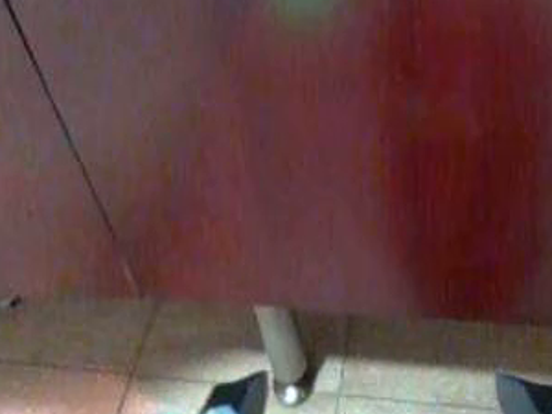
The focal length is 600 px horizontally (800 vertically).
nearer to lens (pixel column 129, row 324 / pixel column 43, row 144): Pixel column 43, row 144
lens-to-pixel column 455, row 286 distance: 549mm
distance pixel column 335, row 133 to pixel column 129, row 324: 557mm
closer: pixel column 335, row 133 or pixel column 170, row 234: Pixel column 335, row 133
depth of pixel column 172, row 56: 481mm
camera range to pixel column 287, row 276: 601mm
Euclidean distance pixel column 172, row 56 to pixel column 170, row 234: 168mm
